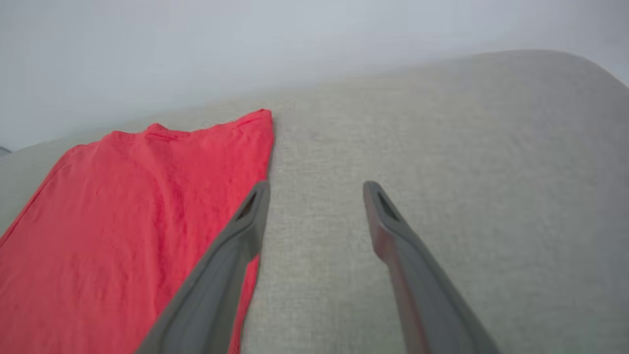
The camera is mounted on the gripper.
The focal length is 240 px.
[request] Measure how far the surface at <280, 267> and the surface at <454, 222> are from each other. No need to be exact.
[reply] 14 cm
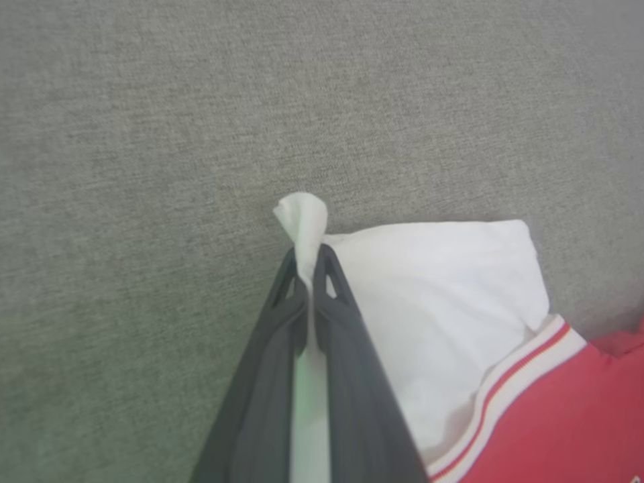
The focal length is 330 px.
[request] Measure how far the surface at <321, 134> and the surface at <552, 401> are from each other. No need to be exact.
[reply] 16 cm
